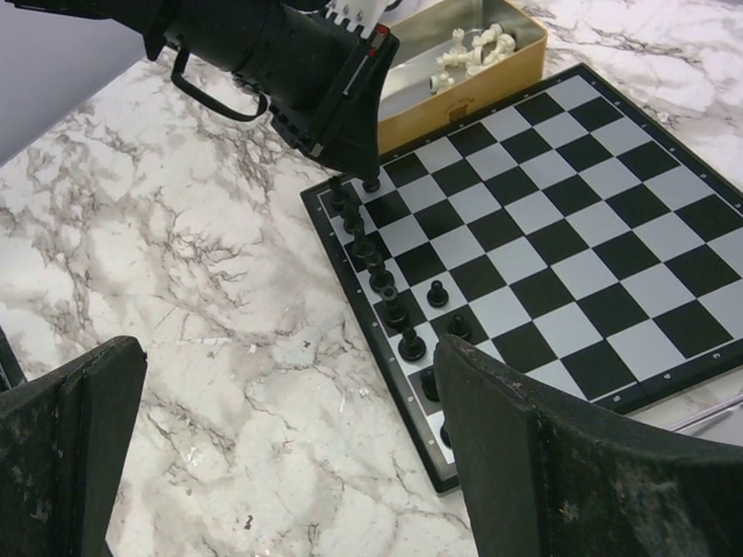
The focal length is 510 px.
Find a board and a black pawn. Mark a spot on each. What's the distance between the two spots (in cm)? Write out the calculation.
Board: at (611, 263), depth ~ 35.1 cm
Black pawn: at (437, 296), depth ~ 36.9 cm
Gap in the image plane ~ 12.1 cm
Depth gap = 36.9 - 35.1 = 1.8 cm
Distance = sqrt(gap in the image plane**2 + depth gap**2) = sqrt(12.1**2 + 1.8**2) = 12.2 cm
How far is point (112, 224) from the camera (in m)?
0.546
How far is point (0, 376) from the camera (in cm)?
48.4
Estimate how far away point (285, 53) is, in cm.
31.8
